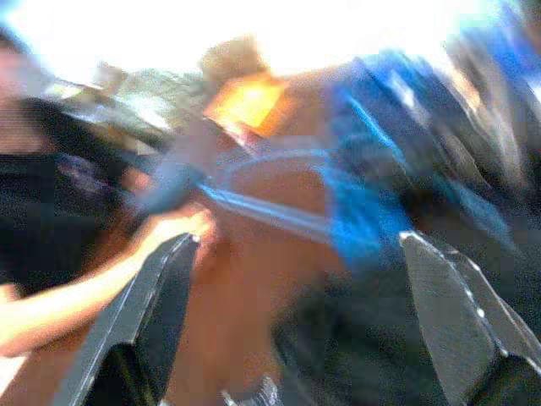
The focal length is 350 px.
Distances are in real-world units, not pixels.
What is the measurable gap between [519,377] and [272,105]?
0.638m

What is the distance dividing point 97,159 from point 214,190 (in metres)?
0.462

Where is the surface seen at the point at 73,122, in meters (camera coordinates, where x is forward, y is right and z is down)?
(0.865, -0.512, -0.203)

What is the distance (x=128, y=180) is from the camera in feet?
2.895

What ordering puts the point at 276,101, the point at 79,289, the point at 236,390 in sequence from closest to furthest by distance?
the point at 236,390 < the point at 79,289 < the point at 276,101

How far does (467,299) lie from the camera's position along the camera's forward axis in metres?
0.074

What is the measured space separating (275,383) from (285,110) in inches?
18.22

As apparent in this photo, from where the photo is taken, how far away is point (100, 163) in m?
0.863

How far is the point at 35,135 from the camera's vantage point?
0.808 meters

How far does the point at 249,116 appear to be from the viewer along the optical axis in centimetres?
67.5

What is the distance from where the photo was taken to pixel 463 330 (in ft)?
0.245

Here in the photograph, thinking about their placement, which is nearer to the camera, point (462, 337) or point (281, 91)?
point (462, 337)

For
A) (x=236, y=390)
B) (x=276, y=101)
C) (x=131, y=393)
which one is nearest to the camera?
(x=131, y=393)

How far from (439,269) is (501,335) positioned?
2.4cm

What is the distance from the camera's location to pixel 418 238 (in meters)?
0.102

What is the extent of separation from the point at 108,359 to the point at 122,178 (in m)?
0.897

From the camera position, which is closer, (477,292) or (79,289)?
(477,292)

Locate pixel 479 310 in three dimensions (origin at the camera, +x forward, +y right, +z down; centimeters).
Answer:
(7.1, 4.2, 2.2)

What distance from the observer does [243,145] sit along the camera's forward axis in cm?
62.2

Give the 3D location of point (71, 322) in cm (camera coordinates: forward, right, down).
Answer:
(48.6, -29.0, 17.1)

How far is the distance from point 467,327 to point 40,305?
1.876ft

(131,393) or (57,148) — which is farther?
(57,148)

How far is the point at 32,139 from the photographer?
80.0 cm
